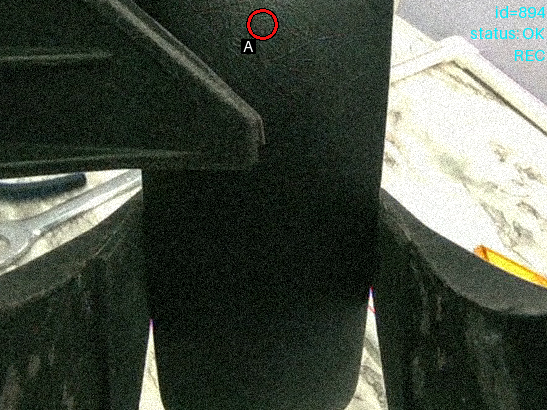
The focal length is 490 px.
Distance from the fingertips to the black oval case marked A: 6.3 cm.
